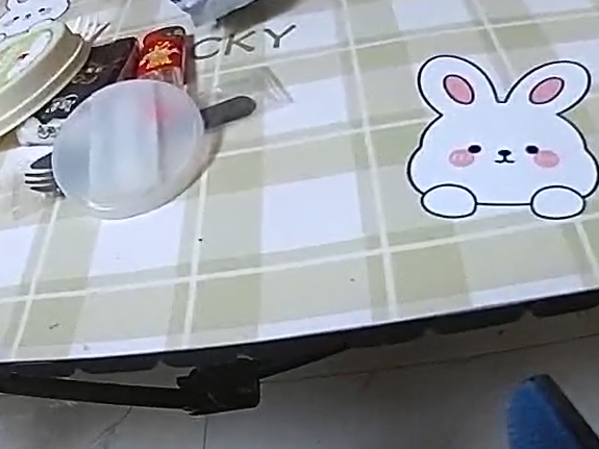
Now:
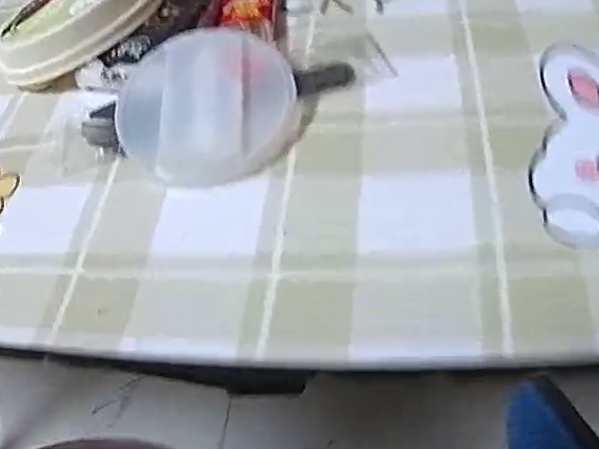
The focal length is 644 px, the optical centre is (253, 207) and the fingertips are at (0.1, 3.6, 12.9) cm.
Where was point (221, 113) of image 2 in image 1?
[141, 151]
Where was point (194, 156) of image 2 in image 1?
[120, 191]
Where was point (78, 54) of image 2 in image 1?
[16, 115]
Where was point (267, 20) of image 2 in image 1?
[177, 67]
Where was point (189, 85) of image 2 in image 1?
[112, 132]
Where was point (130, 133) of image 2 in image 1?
[66, 178]
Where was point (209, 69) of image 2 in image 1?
[129, 115]
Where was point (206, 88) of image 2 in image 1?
[127, 132]
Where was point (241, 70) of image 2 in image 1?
[155, 113]
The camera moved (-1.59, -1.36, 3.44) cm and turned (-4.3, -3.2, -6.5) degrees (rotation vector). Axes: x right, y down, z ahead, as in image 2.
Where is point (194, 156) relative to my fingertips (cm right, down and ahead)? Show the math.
Match in image 1: (120, 191)
Lens distortion: small
Without the rotation = (120, 191) rotated by (4.3, 3.2, 6.5) degrees = (162, 130)
Shift in x = 162 - 194 = -32 px
Pixels from centre = 162 - 253 = -91 px
Depth = (focal length * move right - pixels from centre * move ahead) / shift = (644 * (-1.59) - (-91) * 3.44) / (-32) = (-1023.96 - (-313.04)) / (-32) = -710.92 / (-32) = 22.2 cm
Right of the camera = (x - centre x) * depth / focal length = (194 - 253) * 22.2 / 644 = -2.0 cm
Down from the camera = (y - centre y) * depth / focal length = (156 - 207) * 22.2 / 644 = -1.8 cm
From the fingertips = (right, down, depth) - fingertips = (-2.0, -1.8, 22.2) - (0.1, 3.6, 12.9) = (-2.1, -5.4, 9.3) cm
Between the fingers? no
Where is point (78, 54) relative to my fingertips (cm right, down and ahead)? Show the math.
Match in image 1: (16, 115)
Lens distortion: too large to triangulate
Depth by eye: about 26.0 cm
Right of the camera: about -7.4 cm
Down from the camera: about -6.5 cm
From the fingertips = (right, down, depth) - fingertips = (-7.4, -6.5, 26.0) - (0.1, 3.6, 12.9) = (-7.5, -10.1, 13.1) cm
Between the fingers? no
